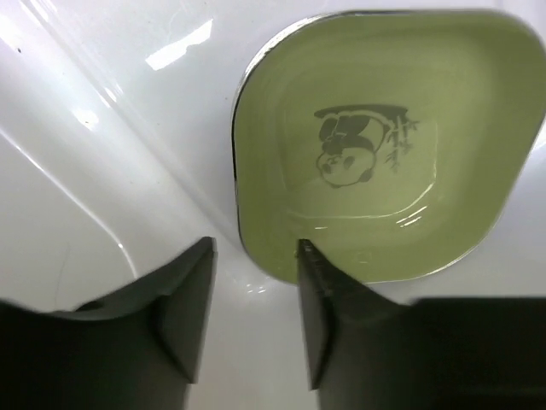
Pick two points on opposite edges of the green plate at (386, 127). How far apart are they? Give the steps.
Real size ≈ 14.6 cm
Opposite edges: (234, 146), (530, 146)
Size in the image = 530 - 234 = 296 px
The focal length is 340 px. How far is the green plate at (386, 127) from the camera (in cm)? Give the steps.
Depth = focal length * real size / size in the image = 340 * 14.6 / 296 = 16.8 cm
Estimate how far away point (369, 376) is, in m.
0.056
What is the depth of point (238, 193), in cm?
16.4
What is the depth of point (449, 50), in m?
0.155
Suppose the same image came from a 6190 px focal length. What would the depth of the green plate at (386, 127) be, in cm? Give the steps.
Depth = focal length * real size / size in the image = 6190 * 14.6 / 296 = 305.3 cm
